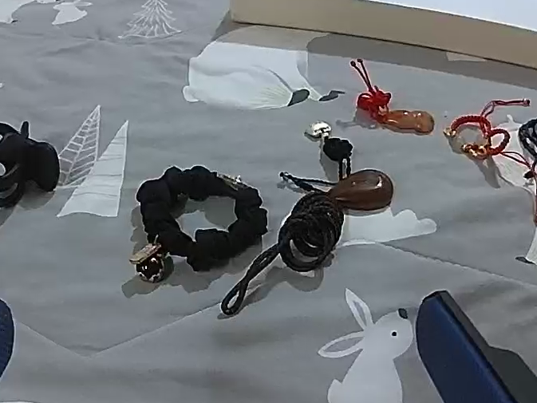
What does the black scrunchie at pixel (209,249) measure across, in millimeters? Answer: Around 57 millimeters
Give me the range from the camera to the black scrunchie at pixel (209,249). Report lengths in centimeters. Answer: Around 22.6 centimeters
